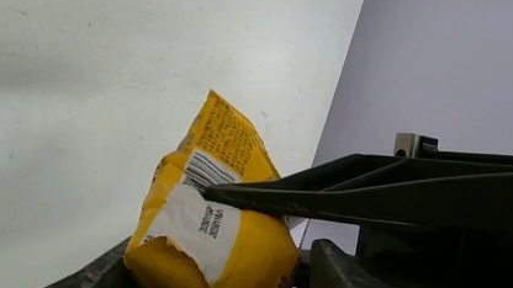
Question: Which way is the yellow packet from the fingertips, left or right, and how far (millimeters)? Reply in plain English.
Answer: About 3mm left.

